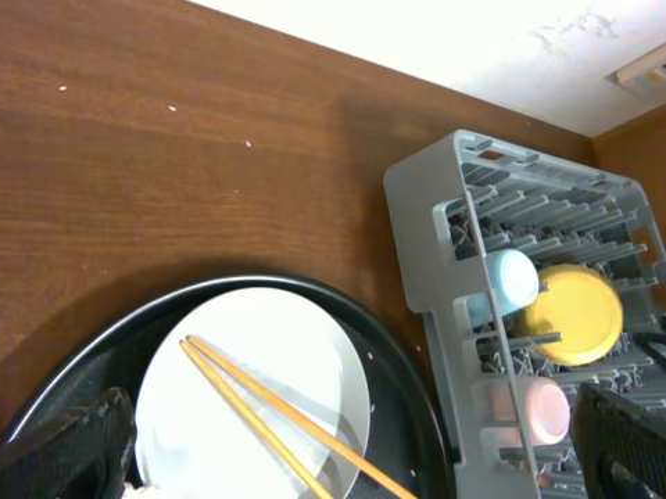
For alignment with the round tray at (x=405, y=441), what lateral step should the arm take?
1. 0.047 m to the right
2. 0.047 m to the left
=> 1
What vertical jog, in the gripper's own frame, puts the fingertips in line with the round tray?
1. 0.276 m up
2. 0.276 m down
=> 2
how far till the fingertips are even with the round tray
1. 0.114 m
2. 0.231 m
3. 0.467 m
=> 2
